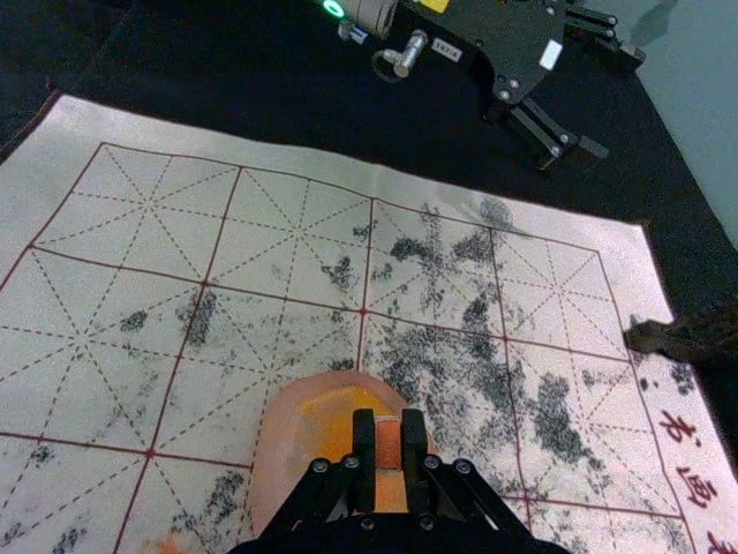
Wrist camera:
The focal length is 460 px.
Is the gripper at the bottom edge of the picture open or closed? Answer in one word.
Closed
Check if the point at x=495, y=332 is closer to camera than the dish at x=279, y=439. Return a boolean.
False
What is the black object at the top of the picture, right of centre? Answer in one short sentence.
It is a robot arm's gripper.
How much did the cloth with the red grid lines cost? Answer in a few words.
Can't tell from the photo.
